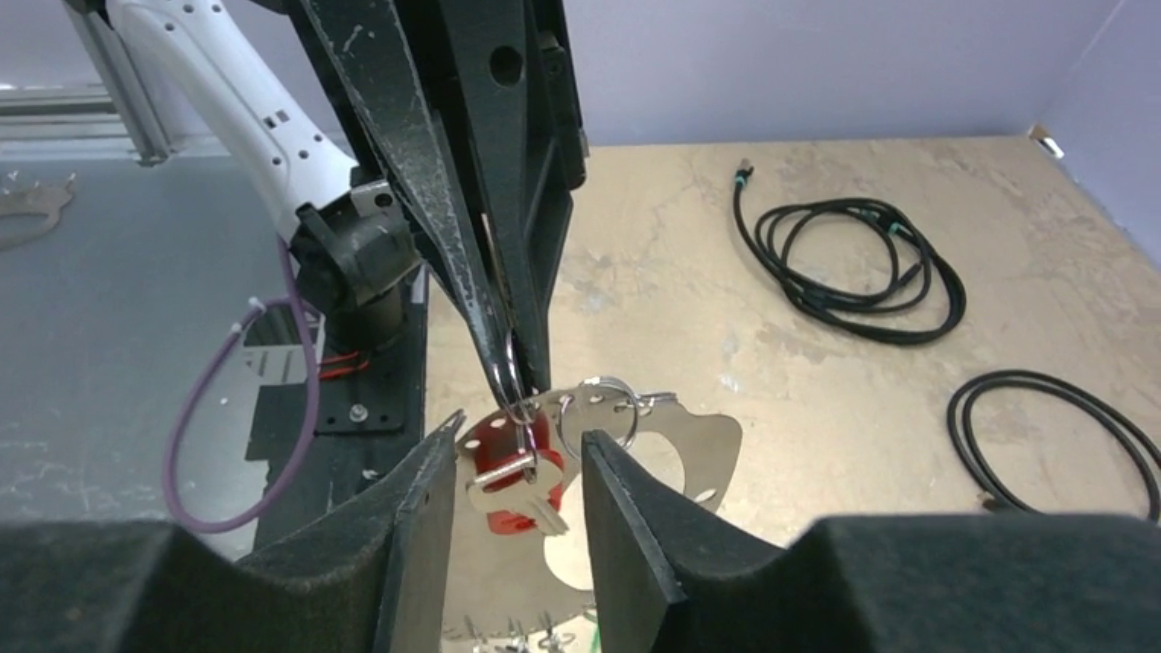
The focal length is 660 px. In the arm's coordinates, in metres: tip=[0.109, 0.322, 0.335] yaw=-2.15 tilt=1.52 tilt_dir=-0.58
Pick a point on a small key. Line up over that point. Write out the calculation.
Small key: pixel (522, 498)
Going straight down, the gripper lands at: (518, 459)
Error right in the image ≈ 0.002 m
Error up in the image ≈ -0.005 m
Image right, in the arm's axes = (cos(yaw), sin(yaw)) = (cos(-2.15), sin(-2.15)) = (-0.547, -0.837)
Image up, in the arm's axes = (-sin(yaw), cos(yaw)) = (0.837, -0.547)
Move = error right × image right + error up × image up = 0.002 × (-0.547, -0.837) + (-0.005) × (0.837, -0.547) = (-0.005, 0.001) m
Goal = tip + move = (0.109, 0.322) + (-0.005, 0.001) = (0.104, 0.323) m
Length of the move = √((-0.005)² + 0.001²) = 0.005 m
Lined up to begin with (within 0.02 m)? 0.005 < 0.02, so yes
